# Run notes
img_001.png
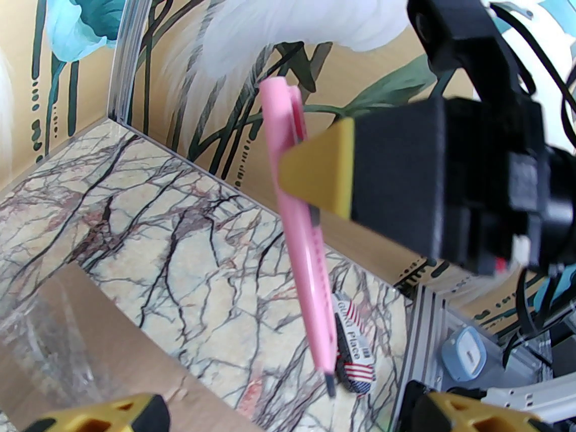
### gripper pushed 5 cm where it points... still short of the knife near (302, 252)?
yes

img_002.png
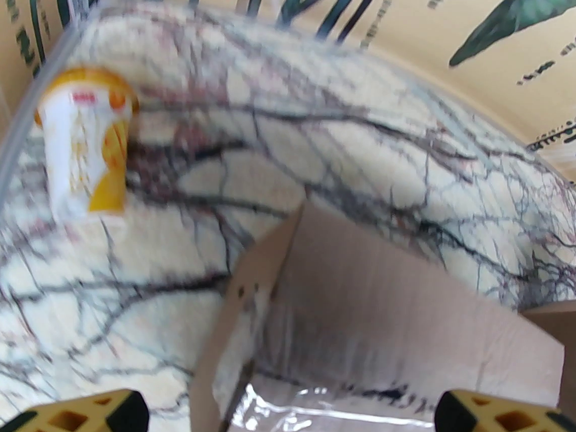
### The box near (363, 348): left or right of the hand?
right

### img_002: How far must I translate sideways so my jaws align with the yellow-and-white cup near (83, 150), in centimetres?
left by 13.5

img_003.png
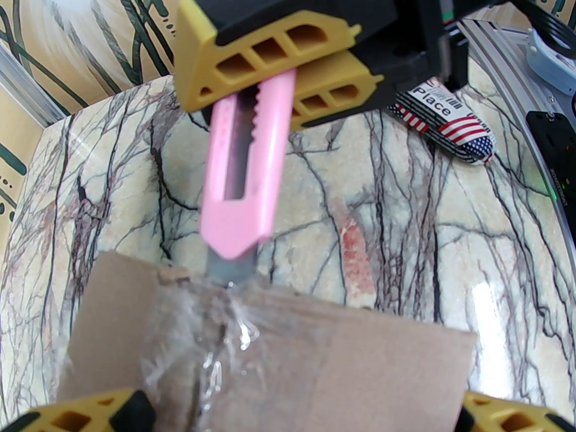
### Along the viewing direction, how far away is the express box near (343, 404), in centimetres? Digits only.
7.6

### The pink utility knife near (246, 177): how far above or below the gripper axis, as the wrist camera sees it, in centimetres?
up by 5.6

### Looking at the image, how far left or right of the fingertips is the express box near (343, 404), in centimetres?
right by 1.7

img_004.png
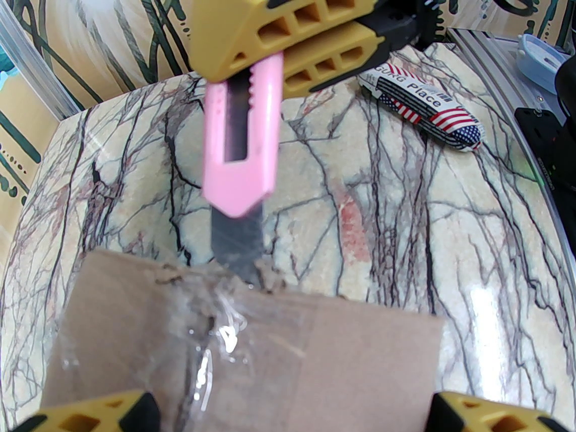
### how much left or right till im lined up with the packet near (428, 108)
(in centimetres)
right by 15.3

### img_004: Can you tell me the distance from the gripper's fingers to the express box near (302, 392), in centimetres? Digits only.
1.2

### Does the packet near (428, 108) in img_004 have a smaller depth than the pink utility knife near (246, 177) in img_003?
no

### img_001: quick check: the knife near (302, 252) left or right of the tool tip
right

